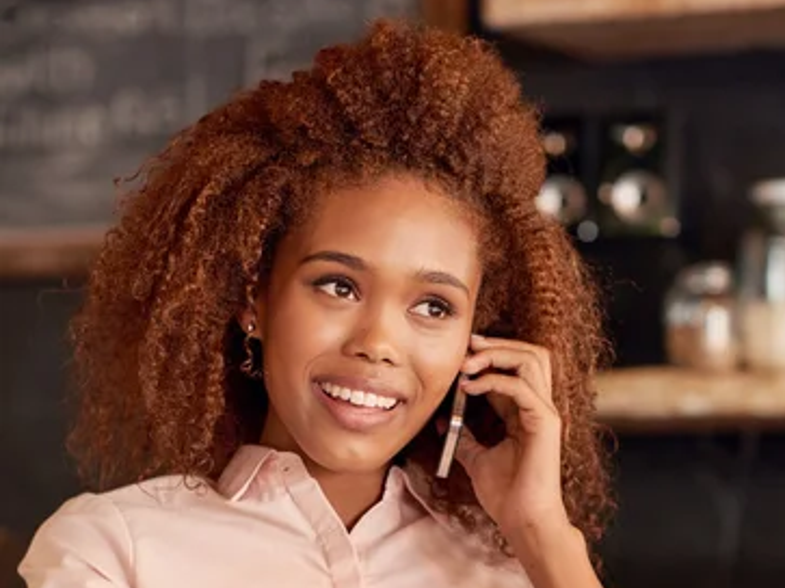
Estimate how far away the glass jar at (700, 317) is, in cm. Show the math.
Edges: (696, 264), (702, 371)
Actual size: about 14.2 cm
Size in the image = sqrt((702 - 696)^2 + (371 - 264)^2) = 107 px
Focal length: about 2060 px
Depth = focal length * actual size / size in the image = 2060 * 14.2 / 107 = 273.4 cm
